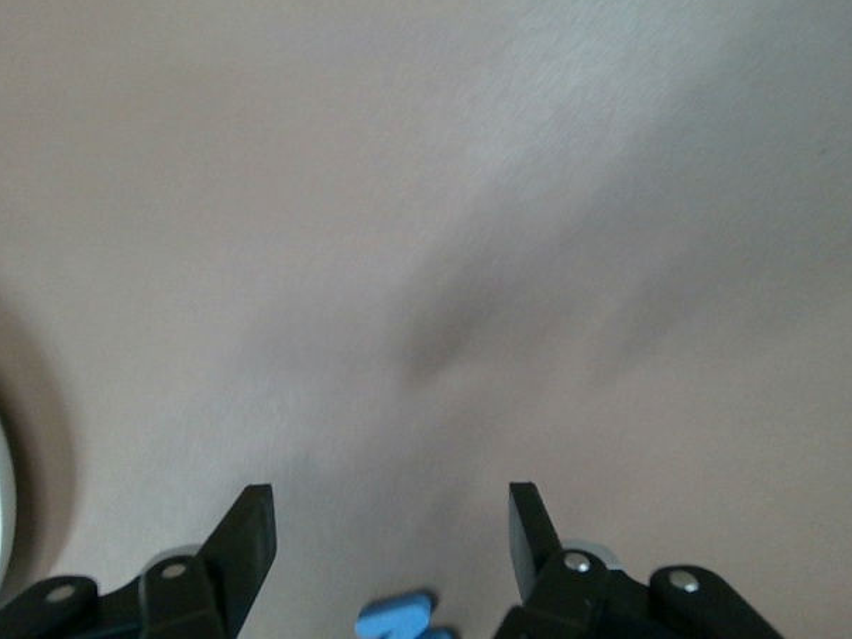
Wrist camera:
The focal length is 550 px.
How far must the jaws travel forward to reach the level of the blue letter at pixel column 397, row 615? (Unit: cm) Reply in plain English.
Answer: About 5.2cm along the axis.
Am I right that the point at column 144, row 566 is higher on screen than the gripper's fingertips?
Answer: No.
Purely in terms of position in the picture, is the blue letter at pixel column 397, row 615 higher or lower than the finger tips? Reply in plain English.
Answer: In the picture, the blue letter at pixel column 397, row 615 appears lower than the finger tips.
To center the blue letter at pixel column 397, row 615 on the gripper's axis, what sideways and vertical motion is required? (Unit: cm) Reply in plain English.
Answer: You'd move 0.1cm left and 7.6cm down.
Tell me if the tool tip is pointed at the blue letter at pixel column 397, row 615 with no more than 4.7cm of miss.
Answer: no
